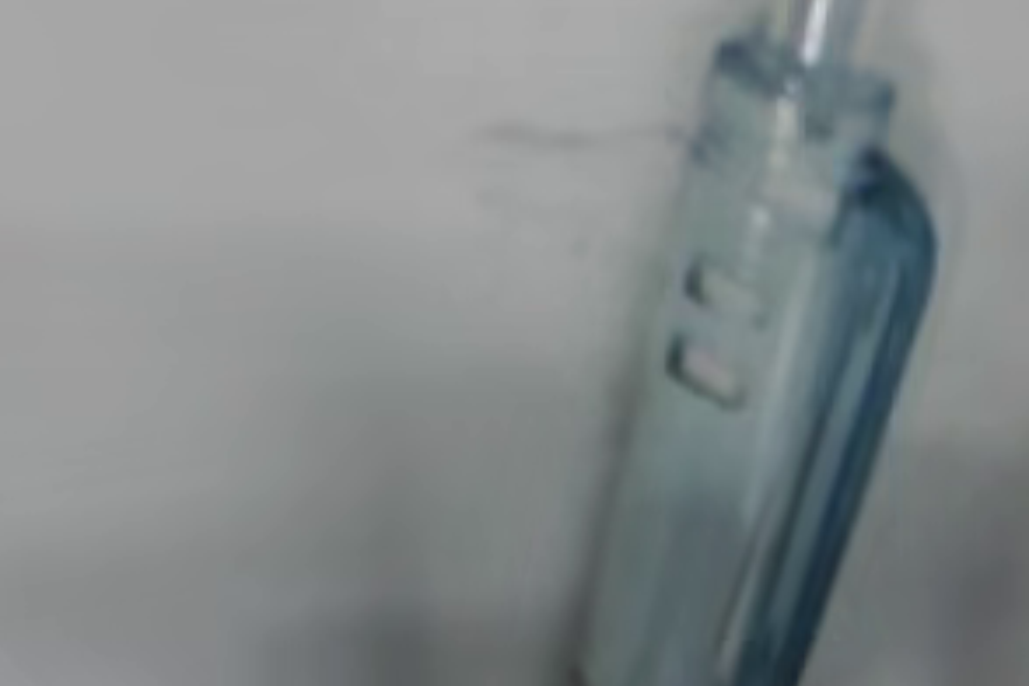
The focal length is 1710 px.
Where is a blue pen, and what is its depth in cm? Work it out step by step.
Pixel: (701, 589)
Opposite edges: (581, 624), (798, 680)
Apparent span = sqrt((798 - 581)^2 + (680 - 624)^2) = 224 px
Physical span ≈ 1.5 cm
Depth = focal length * physical span / apparent span = 1710 * 1.5 / 224 = 11.5 cm
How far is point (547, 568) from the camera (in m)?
0.118
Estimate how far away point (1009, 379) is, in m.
0.109
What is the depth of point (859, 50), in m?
0.101
